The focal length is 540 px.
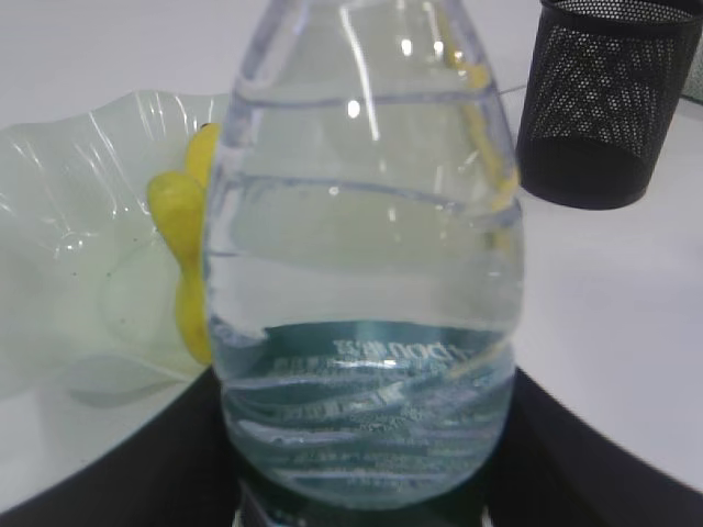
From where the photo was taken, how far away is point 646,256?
27.5cm

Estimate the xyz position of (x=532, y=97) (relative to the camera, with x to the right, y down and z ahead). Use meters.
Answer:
(0.101, -0.084, 0.308)

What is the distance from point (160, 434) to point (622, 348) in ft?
0.659

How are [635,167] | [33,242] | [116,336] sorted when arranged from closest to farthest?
[116,336] → [33,242] → [635,167]

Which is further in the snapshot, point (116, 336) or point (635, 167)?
point (635, 167)

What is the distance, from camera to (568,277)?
0.862ft

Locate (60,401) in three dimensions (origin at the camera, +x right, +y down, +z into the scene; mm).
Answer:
(-113, 60, 210)

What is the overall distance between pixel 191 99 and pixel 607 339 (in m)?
0.252

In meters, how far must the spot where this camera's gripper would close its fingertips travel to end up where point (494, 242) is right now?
0.183

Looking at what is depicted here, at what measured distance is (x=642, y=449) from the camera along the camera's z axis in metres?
0.189

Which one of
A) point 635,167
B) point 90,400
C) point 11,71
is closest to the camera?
point 90,400

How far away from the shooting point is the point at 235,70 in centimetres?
49.6

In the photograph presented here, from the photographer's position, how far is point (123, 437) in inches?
7.77

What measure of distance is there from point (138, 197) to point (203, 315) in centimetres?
16.9

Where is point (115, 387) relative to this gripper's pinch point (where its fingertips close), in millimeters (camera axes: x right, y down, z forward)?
(-90, 21, 81)

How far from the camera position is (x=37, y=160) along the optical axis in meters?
0.272

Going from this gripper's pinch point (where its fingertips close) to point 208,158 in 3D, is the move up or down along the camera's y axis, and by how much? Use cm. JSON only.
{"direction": "up", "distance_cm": 7.6}

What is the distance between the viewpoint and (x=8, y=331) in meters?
0.210

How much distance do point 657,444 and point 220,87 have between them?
41.3 centimetres

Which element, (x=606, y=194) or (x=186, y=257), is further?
(x=606, y=194)

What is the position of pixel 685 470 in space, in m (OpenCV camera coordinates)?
(0.112, 0.076, 0.182)

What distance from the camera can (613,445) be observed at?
0.264ft

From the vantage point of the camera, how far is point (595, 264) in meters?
0.271

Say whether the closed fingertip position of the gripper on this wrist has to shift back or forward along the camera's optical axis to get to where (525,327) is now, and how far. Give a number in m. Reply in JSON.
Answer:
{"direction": "forward", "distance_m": 0.116}

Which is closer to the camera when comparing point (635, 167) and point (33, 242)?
point (33, 242)

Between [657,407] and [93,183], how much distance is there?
0.920ft

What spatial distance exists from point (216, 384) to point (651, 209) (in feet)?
0.952
